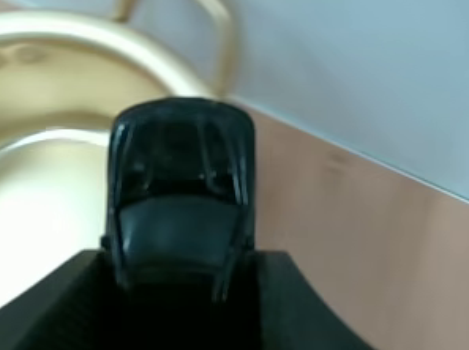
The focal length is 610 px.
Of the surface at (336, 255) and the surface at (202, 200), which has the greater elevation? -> the surface at (202, 200)
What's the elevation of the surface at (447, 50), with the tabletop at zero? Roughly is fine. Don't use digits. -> ninety-eight millimetres
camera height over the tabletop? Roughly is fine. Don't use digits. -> two hundred sixty-three millimetres
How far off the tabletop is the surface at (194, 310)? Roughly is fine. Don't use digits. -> one hundred fifty-seven millimetres
